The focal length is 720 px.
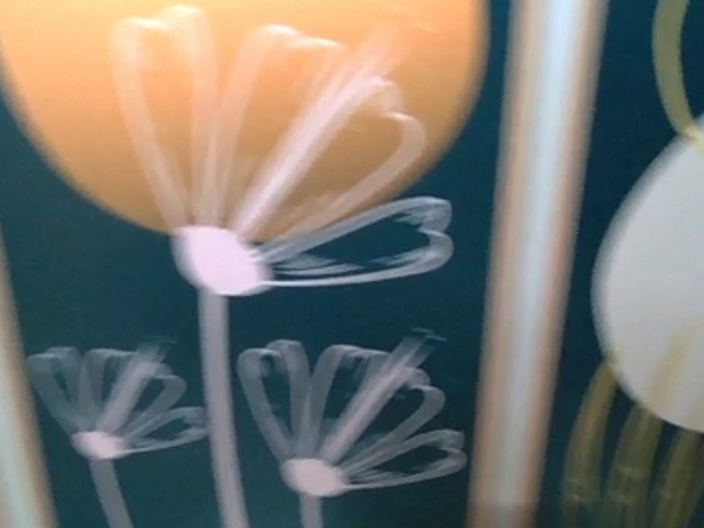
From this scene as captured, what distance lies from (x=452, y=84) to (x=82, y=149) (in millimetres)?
214

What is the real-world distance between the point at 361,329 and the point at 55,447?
0.226 metres

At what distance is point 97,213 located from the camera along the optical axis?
42.5 centimetres

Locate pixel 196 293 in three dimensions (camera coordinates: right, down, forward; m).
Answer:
(-0.097, 0.018, 0.446)

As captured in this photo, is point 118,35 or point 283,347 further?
point 283,347

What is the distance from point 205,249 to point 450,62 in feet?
0.588

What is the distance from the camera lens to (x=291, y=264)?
0.442 m

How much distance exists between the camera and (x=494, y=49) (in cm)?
40.5

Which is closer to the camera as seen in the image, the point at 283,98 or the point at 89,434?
the point at 283,98

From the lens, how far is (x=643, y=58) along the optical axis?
1.346 ft

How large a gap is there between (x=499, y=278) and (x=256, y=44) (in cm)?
20.1

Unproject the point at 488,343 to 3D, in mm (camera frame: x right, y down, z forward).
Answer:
(89, 52, 468)

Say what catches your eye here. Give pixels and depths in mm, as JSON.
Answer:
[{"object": "patterned wall", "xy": [216, 138], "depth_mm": 414}]

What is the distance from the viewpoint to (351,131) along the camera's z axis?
0.416 metres

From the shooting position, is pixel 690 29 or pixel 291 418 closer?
pixel 690 29

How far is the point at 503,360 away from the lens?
473 millimetres

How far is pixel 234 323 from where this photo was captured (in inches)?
17.89

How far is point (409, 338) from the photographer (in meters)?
0.464
